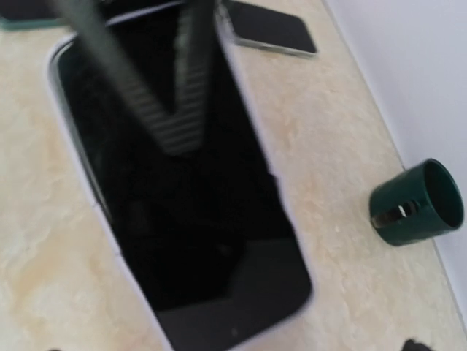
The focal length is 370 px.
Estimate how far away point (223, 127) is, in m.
0.153
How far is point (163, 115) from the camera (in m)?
0.139
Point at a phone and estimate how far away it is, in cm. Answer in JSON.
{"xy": [258, 27], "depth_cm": 45.5}
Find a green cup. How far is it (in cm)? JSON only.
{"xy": [417, 206], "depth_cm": 37.4}
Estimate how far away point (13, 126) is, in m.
0.262
